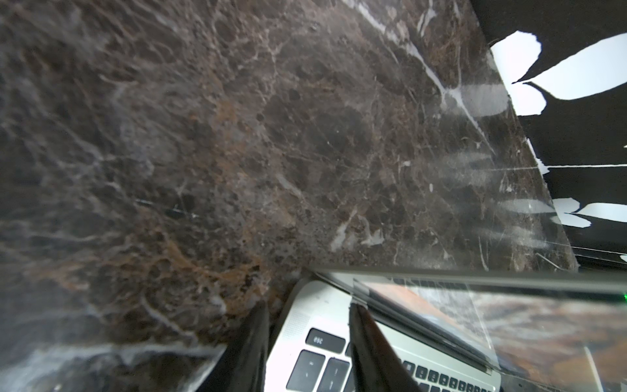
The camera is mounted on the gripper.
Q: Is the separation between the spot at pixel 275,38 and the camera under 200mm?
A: Yes.
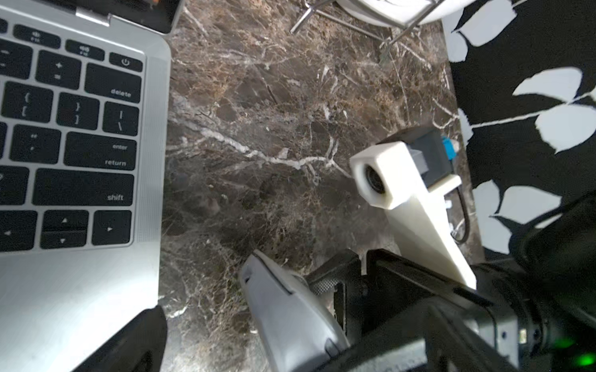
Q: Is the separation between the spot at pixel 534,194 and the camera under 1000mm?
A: Yes.
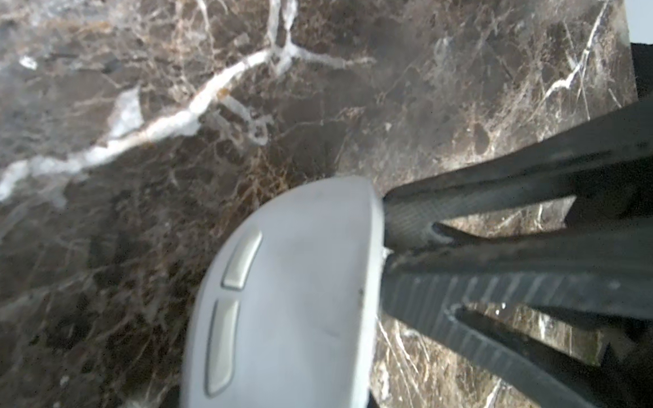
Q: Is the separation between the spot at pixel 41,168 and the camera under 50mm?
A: No.
